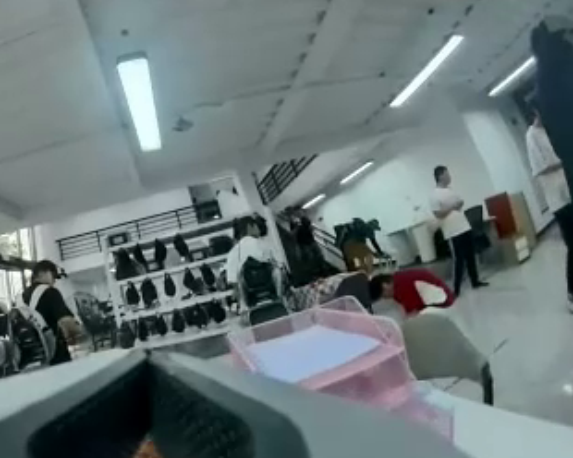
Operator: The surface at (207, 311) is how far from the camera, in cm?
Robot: 302.0 centimeters from the camera.
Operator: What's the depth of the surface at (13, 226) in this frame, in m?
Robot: I'd say 2.649 meters.
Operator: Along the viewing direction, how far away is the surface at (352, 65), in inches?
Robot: Around 120.1 inches.
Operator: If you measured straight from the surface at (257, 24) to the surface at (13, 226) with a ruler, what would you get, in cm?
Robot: I'd say 401.5 centimeters.
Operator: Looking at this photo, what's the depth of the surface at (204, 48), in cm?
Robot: 190.3 centimeters or so.
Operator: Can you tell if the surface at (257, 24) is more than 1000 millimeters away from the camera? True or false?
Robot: true
